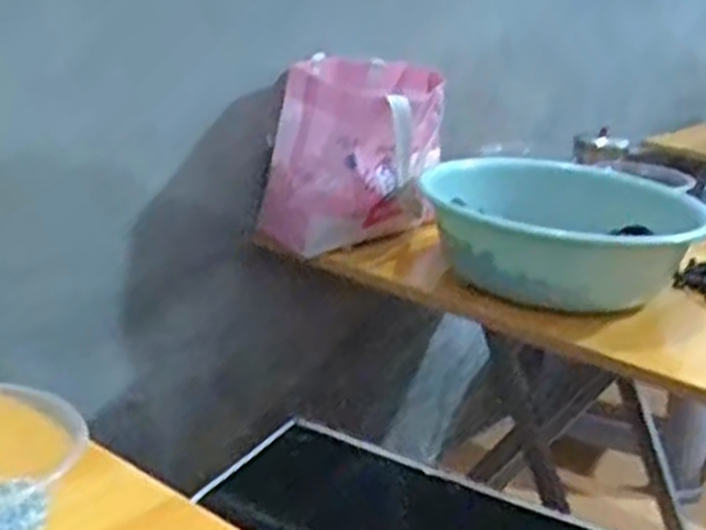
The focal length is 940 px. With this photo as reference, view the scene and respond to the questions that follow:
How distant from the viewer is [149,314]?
100.2cm

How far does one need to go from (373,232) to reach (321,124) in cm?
14.2

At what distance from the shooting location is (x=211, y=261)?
104.9 cm

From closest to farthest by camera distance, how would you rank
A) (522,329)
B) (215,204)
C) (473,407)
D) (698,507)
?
1. (522,329)
2. (215,204)
3. (698,507)
4. (473,407)

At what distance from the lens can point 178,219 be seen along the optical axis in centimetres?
99.5

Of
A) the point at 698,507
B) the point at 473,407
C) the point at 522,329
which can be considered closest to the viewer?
the point at 522,329

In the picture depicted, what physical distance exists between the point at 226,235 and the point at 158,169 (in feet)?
0.439

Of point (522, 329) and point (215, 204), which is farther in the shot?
point (215, 204)

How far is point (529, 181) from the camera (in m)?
1.101

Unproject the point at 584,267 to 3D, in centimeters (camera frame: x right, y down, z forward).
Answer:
(25.5, 0.2, 103.5)

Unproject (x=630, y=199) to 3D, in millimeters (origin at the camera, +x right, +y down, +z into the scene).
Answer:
(317, -75, 1072)

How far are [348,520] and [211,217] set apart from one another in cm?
35.6

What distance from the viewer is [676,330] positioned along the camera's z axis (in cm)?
103.9

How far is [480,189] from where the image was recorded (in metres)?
1.102

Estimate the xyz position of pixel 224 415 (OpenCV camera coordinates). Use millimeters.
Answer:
(-153, 178, 1116)

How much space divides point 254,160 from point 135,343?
9.43 inches

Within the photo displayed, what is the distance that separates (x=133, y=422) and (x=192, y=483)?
0.401 feet

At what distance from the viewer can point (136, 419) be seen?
3.315 ft

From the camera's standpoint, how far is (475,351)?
5.071 ft

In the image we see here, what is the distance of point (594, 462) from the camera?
1553mm

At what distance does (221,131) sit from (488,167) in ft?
1.016

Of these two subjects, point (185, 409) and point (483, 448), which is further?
point (483, 448)

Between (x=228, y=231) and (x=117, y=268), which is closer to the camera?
(x=117, y=268)
